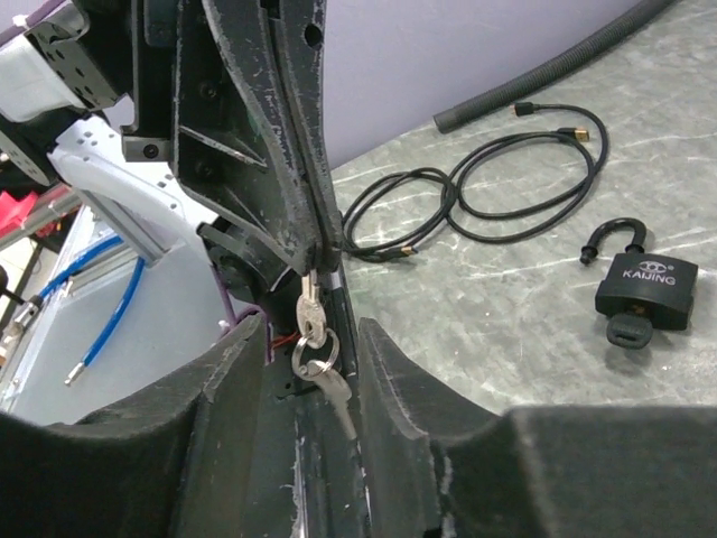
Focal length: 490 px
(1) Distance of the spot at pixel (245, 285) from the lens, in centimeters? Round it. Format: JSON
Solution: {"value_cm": 41}
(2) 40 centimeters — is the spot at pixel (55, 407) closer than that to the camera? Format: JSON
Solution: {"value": false}
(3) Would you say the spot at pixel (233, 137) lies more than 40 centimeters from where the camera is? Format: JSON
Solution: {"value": false}
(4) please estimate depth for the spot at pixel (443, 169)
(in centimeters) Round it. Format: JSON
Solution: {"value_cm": 59}
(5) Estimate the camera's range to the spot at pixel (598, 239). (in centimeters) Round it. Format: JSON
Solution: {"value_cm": 42}
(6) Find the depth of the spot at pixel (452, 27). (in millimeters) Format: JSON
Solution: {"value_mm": 635}
